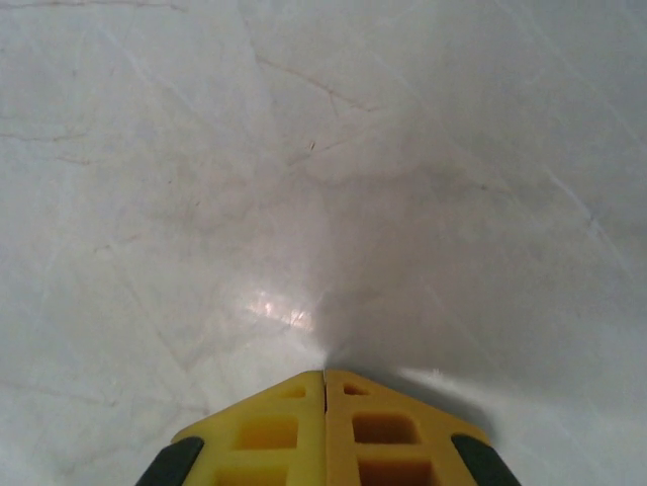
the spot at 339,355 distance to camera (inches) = 4
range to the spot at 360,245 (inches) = 4
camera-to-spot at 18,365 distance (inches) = 6
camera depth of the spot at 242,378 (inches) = 5
